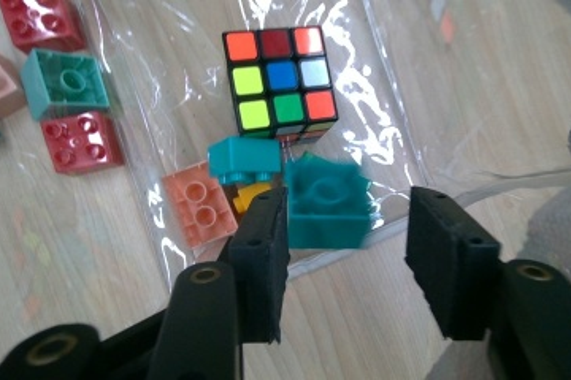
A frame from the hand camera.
<question>Does the width of the salmon brick at pixel (199, 205) exceed 1 centimeter? Return a boolean.</question>
<answer>True</answer>
<question>Is the width of the teal brick at pixel (241, 159) shorter than 3.7 centimeters? Return a boolean.</question>
<answer>True</answer>
<question>In which horizontal direction must the salmon brick at pixel (199, 205) be translated to be centred in the frame?</question>
<answer>right</answer>
